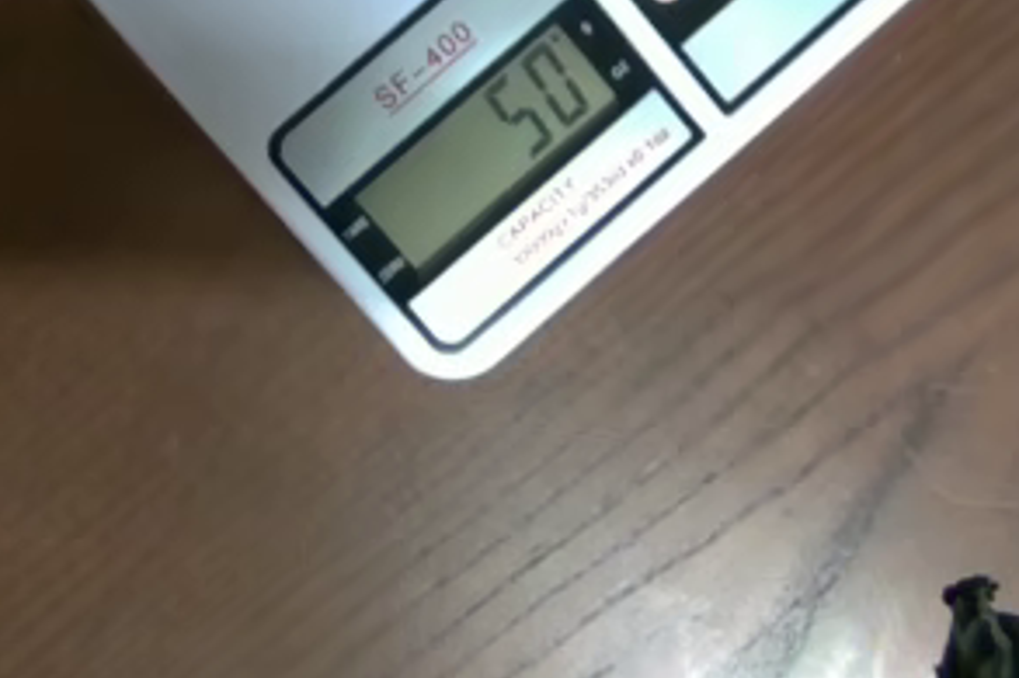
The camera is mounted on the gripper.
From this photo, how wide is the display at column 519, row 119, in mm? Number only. 19
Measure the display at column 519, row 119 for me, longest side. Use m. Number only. 0.051
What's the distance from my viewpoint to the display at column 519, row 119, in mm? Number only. 219
